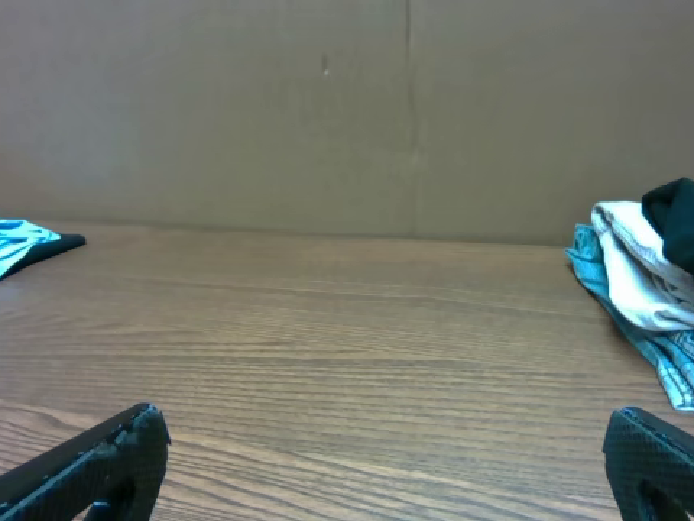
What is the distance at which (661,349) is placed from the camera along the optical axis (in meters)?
0.359

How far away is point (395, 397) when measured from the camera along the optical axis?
365 millimetres

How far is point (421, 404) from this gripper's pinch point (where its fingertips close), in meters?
0.276

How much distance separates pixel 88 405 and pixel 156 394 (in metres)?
0.052

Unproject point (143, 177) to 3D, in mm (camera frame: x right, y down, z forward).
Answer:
(-301, -124, 725)

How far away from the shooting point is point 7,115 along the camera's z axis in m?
0.744

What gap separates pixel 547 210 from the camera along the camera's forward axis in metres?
0.569

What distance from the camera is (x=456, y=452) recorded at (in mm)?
311

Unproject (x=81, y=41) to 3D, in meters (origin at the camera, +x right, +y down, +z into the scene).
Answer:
(-0.347, -0.288, 0.640)

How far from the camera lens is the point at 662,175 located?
1.676 feet

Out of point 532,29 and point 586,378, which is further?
point 532,29

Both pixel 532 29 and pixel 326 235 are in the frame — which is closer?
pixel 532 29

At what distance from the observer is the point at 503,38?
19.23 inches

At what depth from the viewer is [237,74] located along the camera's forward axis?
59.4cm

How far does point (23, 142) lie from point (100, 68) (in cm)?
21.6

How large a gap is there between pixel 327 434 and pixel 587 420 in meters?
0.187

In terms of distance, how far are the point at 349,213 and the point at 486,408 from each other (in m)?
0.368

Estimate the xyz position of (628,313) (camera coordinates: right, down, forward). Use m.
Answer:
(0.233, 0.044, 0.368)

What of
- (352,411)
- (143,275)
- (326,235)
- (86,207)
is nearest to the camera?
(352,411)

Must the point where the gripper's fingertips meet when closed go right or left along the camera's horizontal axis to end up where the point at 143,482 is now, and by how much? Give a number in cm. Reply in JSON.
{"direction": "left", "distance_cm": 4.5}

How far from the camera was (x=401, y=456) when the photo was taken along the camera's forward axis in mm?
313

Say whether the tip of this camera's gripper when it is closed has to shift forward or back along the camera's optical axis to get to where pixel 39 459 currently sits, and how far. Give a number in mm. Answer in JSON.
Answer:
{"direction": "back", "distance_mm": 22}

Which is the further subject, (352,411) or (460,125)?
(460,125)

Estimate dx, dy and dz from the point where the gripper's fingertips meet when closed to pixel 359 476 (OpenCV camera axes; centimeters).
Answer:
(0.1, 10.5, 20.8)

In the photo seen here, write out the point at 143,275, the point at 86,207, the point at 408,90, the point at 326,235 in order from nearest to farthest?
the point at 408,90, the point at 143,275, the point at 326,235, the point at 86,207

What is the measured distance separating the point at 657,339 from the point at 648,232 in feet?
0.316

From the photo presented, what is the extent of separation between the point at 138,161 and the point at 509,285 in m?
0.555
